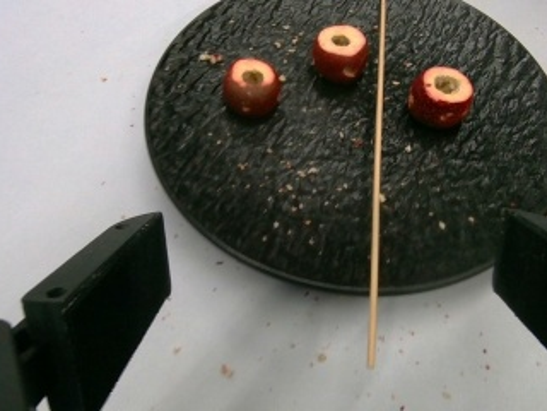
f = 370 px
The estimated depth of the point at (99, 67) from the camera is 232 millimetres.
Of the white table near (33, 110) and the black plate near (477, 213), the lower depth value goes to the black plate.
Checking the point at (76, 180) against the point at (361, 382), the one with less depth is the point at (361, 382).
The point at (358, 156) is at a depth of 184 millimetres.
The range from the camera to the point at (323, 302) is 160 millimetres.
